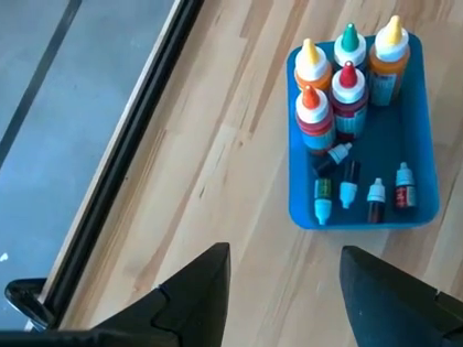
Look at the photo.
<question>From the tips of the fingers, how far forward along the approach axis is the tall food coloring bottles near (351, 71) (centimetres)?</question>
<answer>21 centimetres ahead.</answer>
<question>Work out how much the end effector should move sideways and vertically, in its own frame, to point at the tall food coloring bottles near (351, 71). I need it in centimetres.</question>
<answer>Go 6 centimetres to the right and 6 centimetres up.</answer>
